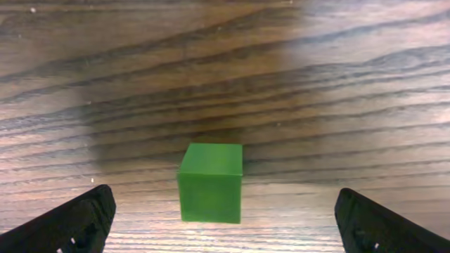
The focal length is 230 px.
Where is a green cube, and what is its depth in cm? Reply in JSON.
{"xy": [209, 172], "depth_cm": 8.9}
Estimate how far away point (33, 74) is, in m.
0.11
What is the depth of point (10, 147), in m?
0.12
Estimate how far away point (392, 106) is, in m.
0.10
